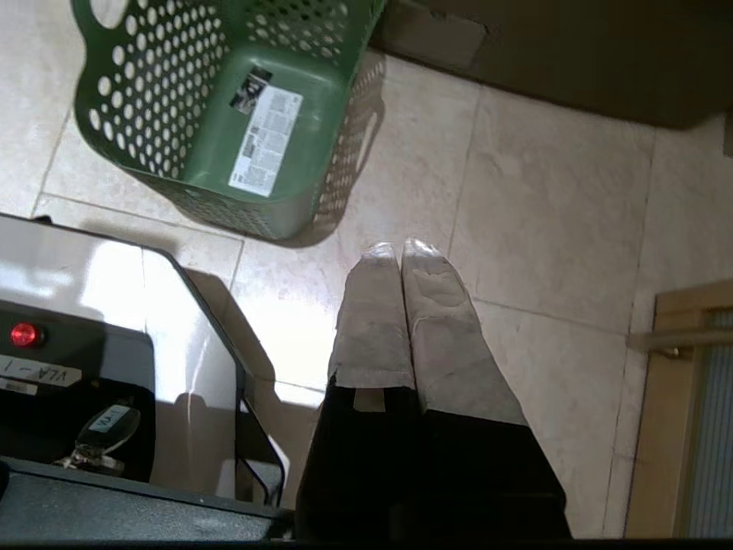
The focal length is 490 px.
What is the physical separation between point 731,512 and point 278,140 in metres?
0.834

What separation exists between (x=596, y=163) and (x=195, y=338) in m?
0.745

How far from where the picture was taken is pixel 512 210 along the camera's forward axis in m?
0.854

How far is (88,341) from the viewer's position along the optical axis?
1.672 ft

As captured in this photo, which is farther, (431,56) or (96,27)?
(431,56)

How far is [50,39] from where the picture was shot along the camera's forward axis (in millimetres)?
815

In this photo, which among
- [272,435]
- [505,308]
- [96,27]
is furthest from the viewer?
[505,308]

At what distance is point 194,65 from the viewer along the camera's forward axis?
28.70 inches

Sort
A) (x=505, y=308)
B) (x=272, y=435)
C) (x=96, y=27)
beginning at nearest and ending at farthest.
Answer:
1. (x=96, y=27)
2. (x=272, y=435)
3. (x=505, y=308)

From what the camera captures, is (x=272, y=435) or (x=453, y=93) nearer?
(x=272, y=435)

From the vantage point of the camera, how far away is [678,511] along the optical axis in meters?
0.699

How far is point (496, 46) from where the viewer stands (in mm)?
775

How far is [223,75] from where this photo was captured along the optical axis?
82.1cm

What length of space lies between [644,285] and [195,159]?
2.606 ft

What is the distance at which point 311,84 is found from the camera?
846mm

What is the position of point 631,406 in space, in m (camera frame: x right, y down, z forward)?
(0.439, 0.216, 0.817)

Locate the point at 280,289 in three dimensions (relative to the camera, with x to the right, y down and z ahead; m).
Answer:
(-0.134, 0.021, 0.776)

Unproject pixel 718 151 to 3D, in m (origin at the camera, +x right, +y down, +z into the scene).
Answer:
(0.652, -0.228, 0.911)

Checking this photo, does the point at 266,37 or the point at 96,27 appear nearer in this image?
the point at 96,27

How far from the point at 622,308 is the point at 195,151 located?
76.6 centimetres

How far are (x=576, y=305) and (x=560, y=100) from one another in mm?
362

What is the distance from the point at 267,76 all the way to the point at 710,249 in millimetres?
844

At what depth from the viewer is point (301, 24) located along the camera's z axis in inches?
30.32
